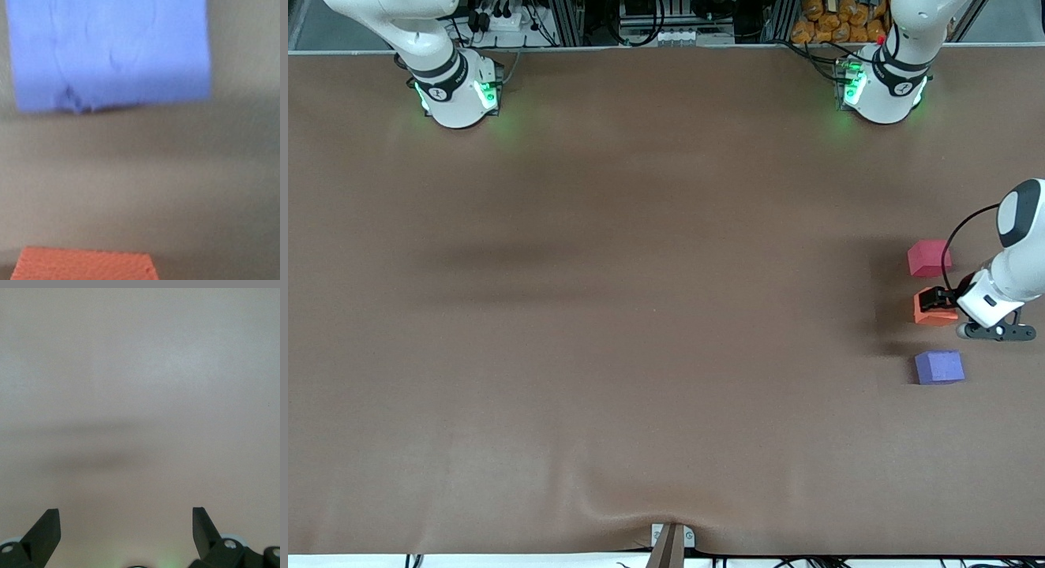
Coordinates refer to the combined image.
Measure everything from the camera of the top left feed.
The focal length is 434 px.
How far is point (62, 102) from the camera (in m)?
0.135
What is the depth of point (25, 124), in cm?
19.3
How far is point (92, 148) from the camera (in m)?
0.196
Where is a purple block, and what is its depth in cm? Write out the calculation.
Position in the image: (102, 6)
Endpoints: (5, 12), (206, 5)
Span in the image = sqrt((206 - 5)^2 + (12 - 5)^2) = 201 px
Real span ≈ 6.0 cm
Distance = focal length * real span / span in the image = 434 * 6.0 / 201 = 13.0 cm
